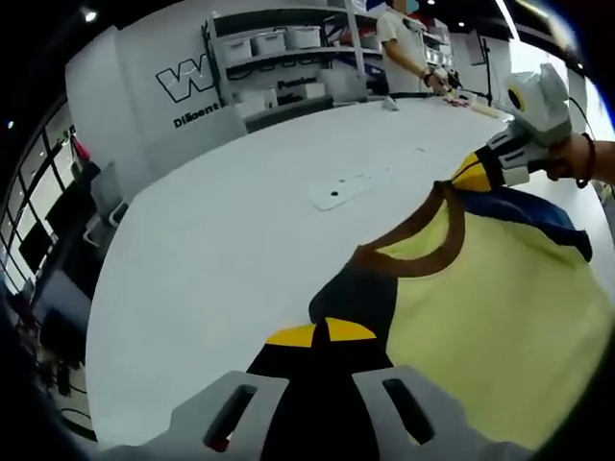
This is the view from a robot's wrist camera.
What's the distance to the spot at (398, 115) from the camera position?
Looks like 58.5cm.

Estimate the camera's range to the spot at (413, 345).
Its depth is about 10.8cm.

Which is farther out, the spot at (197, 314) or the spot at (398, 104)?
the spot at (398, 104)

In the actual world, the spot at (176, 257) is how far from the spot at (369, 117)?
Roughly 66.7cm in a straight line.

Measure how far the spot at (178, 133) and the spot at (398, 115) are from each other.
Just about 85.0cm.

